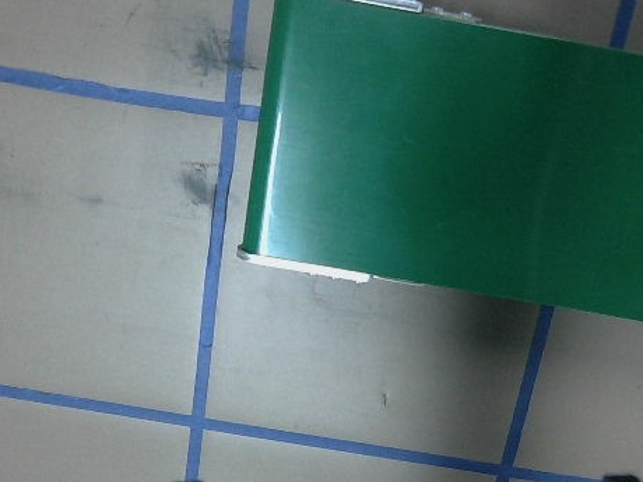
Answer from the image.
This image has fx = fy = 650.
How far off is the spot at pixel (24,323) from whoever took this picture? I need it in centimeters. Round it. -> roughly 49 centimetres
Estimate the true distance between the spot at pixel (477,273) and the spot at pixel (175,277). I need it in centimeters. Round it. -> roughly 22 centimetres
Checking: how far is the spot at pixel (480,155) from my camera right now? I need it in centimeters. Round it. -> roughly 37 centimetres
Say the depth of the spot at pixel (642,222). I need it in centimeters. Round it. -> roughly 37 centimetres
